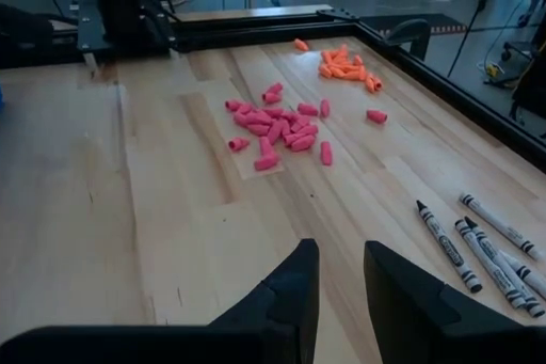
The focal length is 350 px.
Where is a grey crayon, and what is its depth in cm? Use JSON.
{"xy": [463, 270], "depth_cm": 25.3}
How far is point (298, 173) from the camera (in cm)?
32.9
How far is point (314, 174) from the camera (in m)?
0.330
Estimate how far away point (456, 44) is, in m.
2.936
